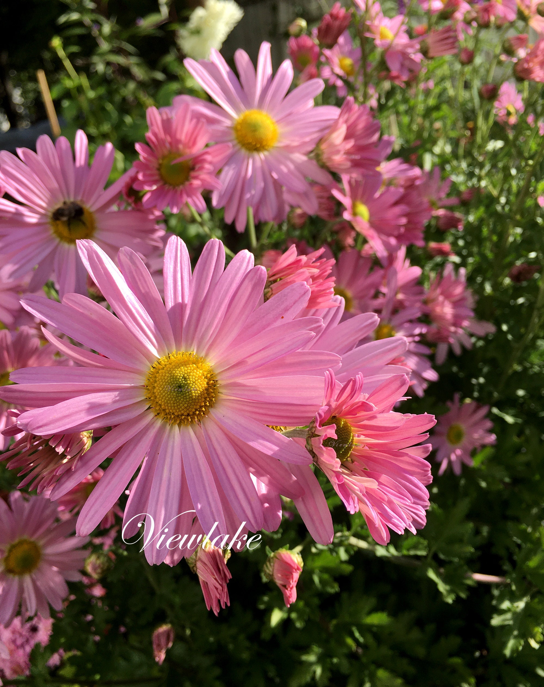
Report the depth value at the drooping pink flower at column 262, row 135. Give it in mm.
271

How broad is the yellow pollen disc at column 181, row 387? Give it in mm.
20

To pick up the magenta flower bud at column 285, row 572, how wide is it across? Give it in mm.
11

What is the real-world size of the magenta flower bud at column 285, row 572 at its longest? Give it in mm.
17

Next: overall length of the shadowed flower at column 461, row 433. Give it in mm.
44

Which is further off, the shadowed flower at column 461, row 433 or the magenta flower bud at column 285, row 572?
shadowed flower

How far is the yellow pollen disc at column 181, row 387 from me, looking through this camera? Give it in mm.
179

